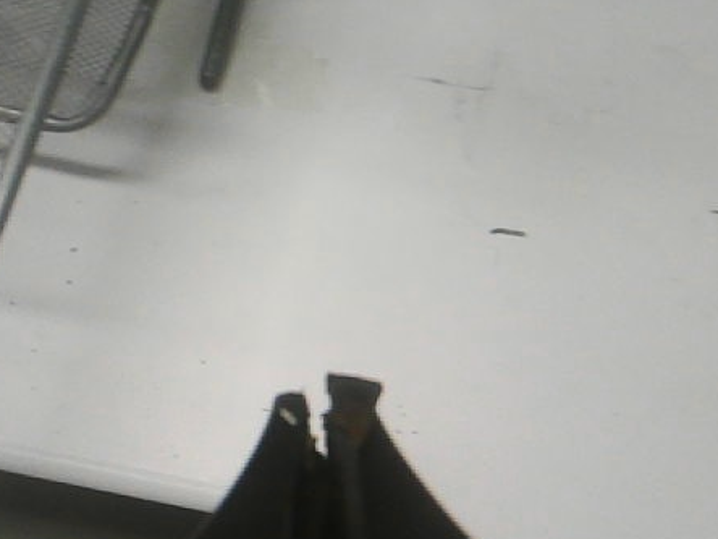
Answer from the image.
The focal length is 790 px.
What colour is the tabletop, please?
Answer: White, with some dark marks
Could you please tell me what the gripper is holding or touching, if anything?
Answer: The gripper doesn't appear to be holding anything.
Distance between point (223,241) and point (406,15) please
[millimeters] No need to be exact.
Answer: roughly 147 mm
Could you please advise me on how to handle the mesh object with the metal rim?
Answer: Grip it gently by its metal rim or rod so that the mesh isn't bent.
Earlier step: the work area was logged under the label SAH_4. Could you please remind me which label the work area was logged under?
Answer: The work area was logged under the label SAH_4.
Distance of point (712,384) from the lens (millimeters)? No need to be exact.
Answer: roughly 344 mm
